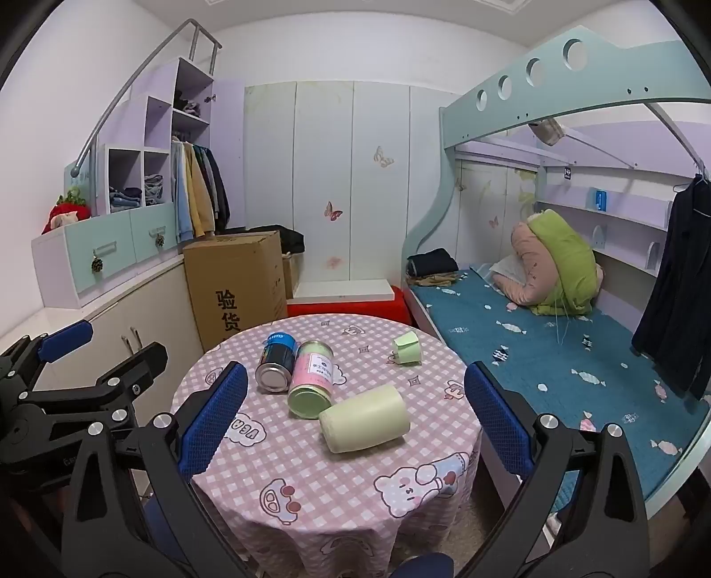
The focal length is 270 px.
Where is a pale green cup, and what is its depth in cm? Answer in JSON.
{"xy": [364, 417], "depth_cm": 31.1}
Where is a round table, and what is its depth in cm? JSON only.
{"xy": [311, 480], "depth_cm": 27.7}
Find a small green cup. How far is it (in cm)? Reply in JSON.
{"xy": [406, 348], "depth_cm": 49.9}
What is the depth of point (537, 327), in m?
1.161
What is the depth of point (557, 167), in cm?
154.8
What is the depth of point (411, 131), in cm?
166.4
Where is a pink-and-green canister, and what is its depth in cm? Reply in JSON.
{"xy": [311, 385], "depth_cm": 37.3}
